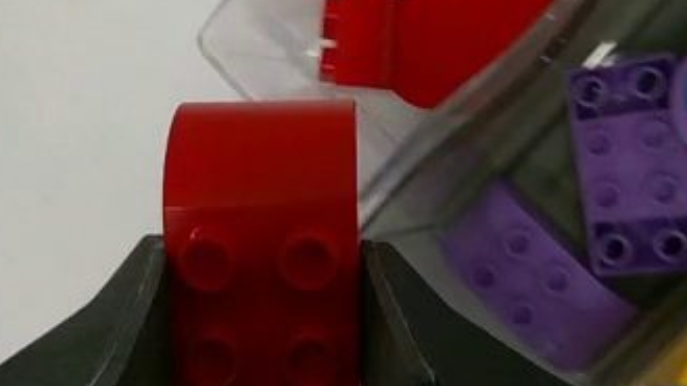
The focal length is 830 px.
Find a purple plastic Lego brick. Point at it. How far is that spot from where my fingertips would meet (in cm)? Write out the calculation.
Where the fingertips would meet: pixel (269, 252), depth ≈ 14.9 cm
Purple plastic Lego brick: pixel (504, 253), depth ≈ 26.2 cm
Ahead = object depth − fingertip depth = 26.2 − 14.9 = 11.3 cm
Right of the fingertips ≈ 7.3 cm
Down from the fingertips ≈ 1.7 cm
Total distance = √(ahead² + right² + down²) = √(11.3² + 7.3² + 1.7²) = 13.6 cm
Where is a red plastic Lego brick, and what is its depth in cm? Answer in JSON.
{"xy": [262, 174], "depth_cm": 13.2}
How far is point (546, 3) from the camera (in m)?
0.246
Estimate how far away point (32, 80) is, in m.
0.401
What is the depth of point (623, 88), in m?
0.245
